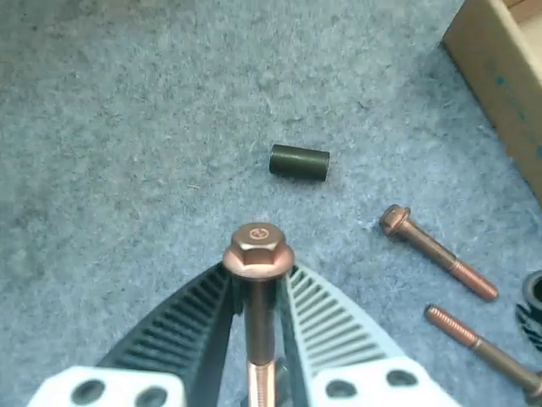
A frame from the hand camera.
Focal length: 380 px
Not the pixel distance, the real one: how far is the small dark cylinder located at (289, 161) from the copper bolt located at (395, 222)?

7.0 cm

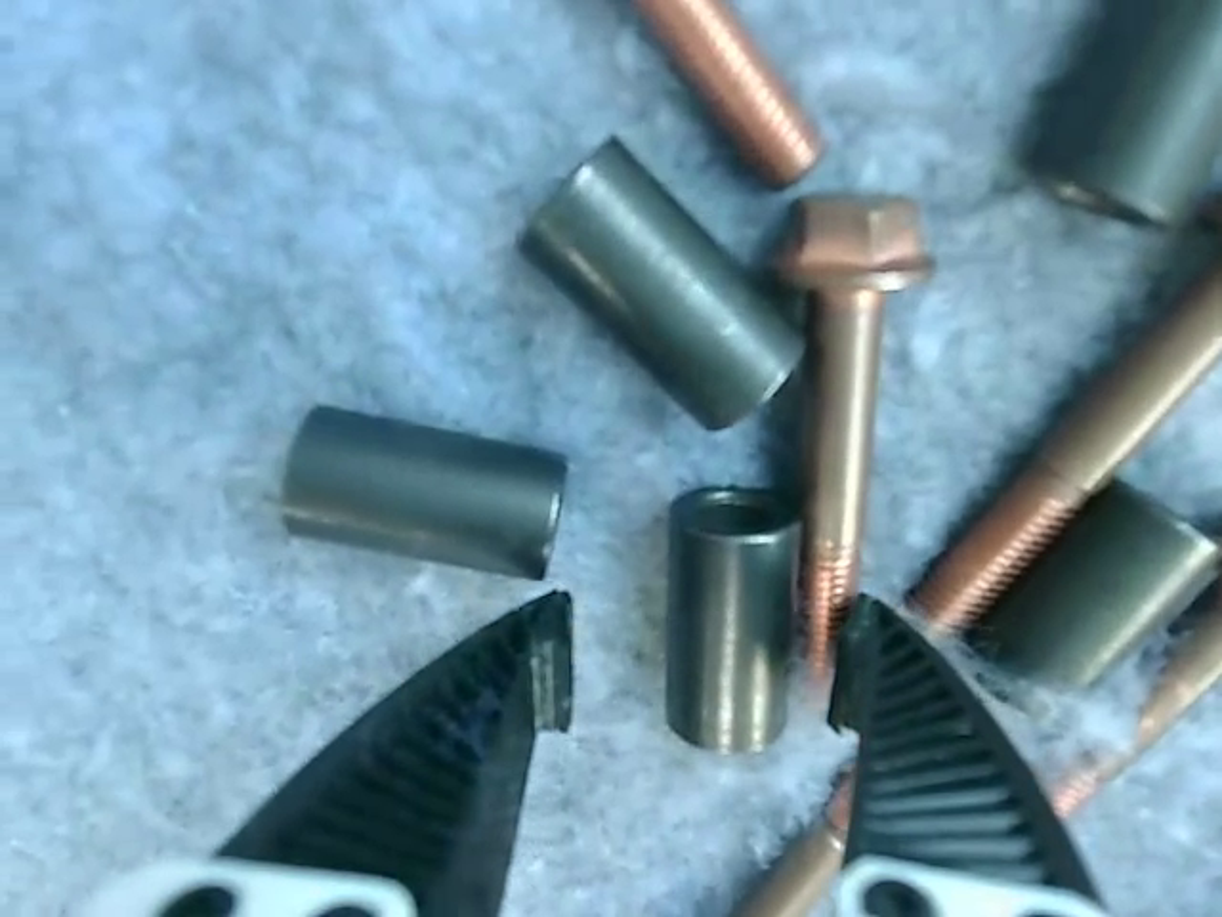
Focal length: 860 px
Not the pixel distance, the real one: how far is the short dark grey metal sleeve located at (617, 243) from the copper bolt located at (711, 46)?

2.5 cm

